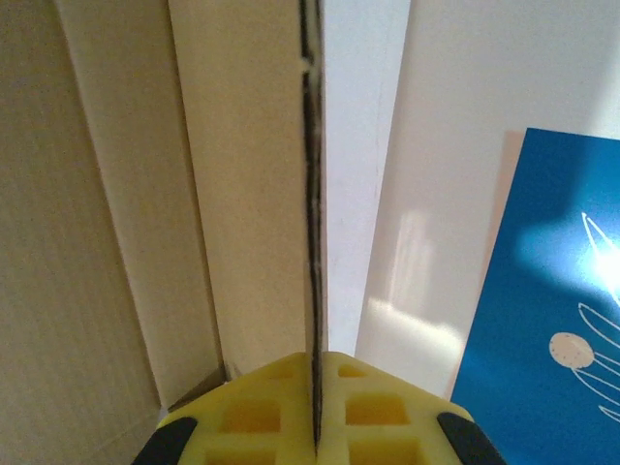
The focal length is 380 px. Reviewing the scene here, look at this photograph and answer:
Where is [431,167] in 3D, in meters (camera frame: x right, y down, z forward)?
(0.125, -0.067, 0.393)

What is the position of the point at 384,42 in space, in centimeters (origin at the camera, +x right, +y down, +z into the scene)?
(6.7, -17.4, 34.7)

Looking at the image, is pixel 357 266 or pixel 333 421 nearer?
pixel 333 421

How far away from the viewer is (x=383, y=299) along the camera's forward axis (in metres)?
0.481

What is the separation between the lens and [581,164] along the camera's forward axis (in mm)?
308

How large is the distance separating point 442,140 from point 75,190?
1.054 feet

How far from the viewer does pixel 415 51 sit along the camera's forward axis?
373 millimetres

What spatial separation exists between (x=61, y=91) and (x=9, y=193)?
5.2cm

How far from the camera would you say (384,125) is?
0.388 metres

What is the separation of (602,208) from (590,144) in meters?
0.053

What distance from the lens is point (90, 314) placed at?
215 millimetres

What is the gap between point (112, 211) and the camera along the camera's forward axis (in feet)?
0.664

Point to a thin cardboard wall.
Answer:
(246,195)

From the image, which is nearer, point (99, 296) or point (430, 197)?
point (99, 296)

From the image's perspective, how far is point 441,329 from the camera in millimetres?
436

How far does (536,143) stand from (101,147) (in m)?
0.330

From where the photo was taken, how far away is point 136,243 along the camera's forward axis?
0.697 feet

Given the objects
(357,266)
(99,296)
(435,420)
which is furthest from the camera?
(357,266)
